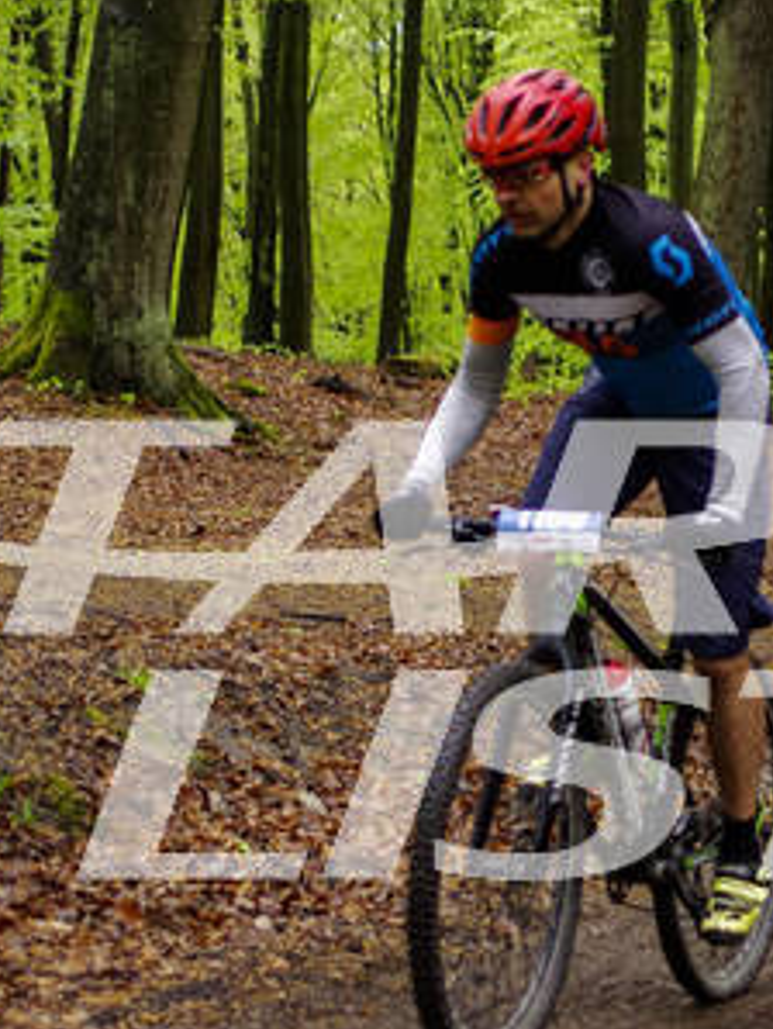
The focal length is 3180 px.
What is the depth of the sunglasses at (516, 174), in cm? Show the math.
Edge pixels: (482, 179), (560, 164)
Physical size ~ 14.1 cm
Apparent size = sqrt((560 - 482)**2 + (179 - 164)**2) = 79 px
Distance from the camera = focal length * physical size / apparent size = 3180 * 14.1 / 79 = 567.6 cm
